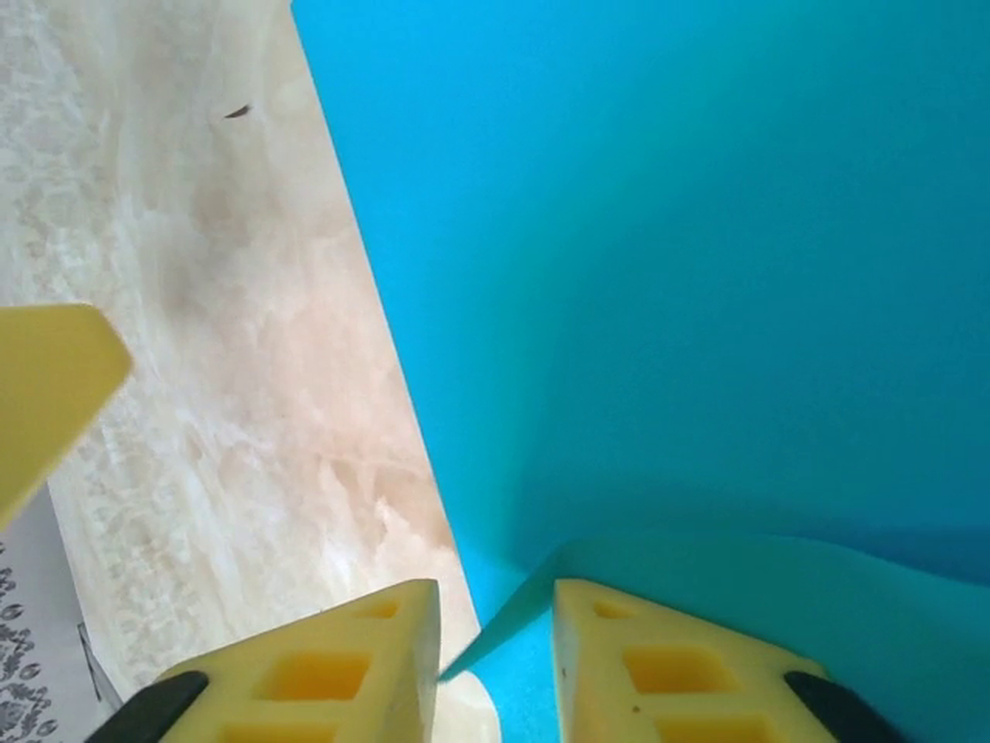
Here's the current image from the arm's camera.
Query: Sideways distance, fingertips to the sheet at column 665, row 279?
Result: Estimate: 1.9 centimeters to the right.
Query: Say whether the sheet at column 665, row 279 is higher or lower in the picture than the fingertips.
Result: The sheet at column 665, row 279 is higher in the picture.
